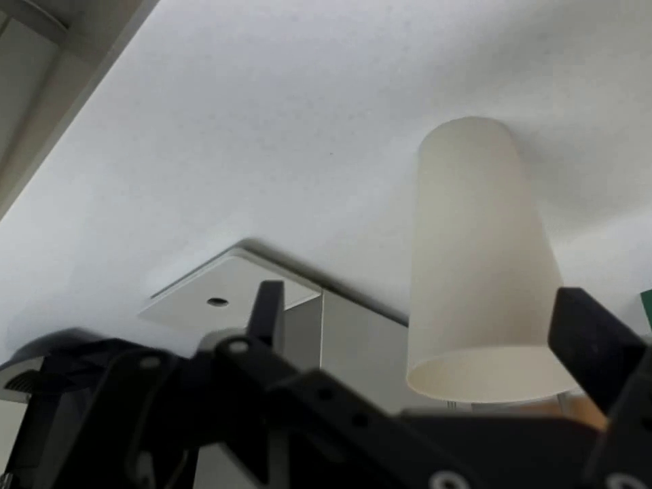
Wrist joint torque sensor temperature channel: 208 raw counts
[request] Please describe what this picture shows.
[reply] The picture shows a black gripper in front of a white surface, with a tapered off-white cup between its fingers and a pale, angular structure with a small hole to the left.
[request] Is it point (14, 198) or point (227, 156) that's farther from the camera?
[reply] Looks like point (14, 198).
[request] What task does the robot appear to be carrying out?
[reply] The robot appears to be positioning its gripper around a white cup, either to grasp it or to release it.
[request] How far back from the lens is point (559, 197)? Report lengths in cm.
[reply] Approximately 36.3 cm.
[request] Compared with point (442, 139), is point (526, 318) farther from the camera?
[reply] No.
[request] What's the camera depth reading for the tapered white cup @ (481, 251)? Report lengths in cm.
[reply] The camera is 23.7 cm from the tapered white cup @ (481, 251).
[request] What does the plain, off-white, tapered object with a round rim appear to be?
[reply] It appears to be a tapered white cup.
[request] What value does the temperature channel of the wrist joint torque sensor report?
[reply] 208 raw counts
